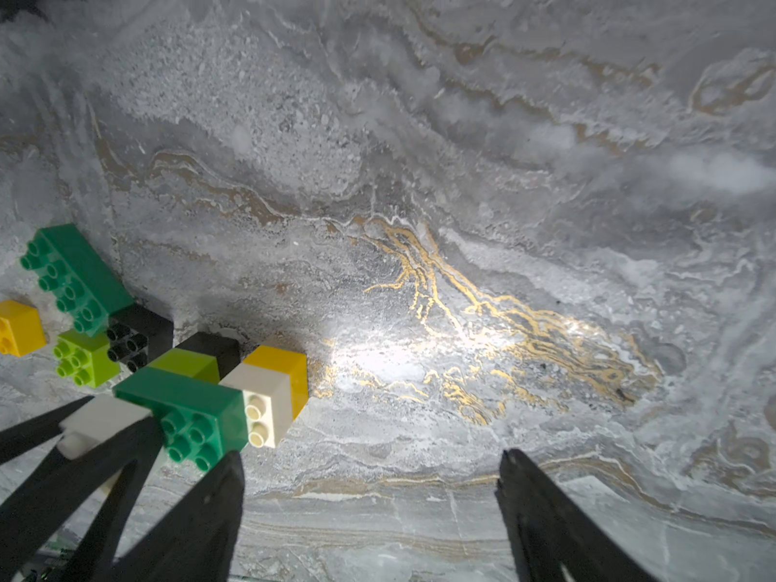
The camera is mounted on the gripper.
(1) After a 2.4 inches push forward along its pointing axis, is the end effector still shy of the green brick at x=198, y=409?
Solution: No
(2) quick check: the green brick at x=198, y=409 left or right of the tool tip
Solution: Left
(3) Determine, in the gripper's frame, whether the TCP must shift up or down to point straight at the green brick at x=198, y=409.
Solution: Down
